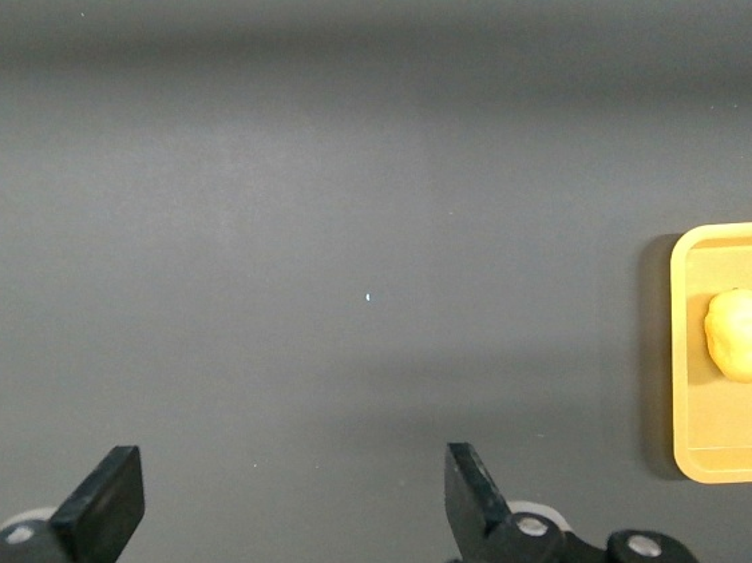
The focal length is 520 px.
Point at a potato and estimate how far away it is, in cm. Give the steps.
Pixel: (731, 333)
Endpoints: (727, 290), (727, 379)
Size in pixels = 379 - 290 = 89 px
Actual size ≈ 8.9 cm
Distance from the camera = focal length · actual size / size in pixels = 520 · 8.9 / 89 = 52.0 cm
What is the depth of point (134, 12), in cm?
53.5
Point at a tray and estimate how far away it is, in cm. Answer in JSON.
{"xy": [697, 452], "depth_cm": 54.3}
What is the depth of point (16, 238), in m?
0.552
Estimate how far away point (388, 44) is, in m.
0.532
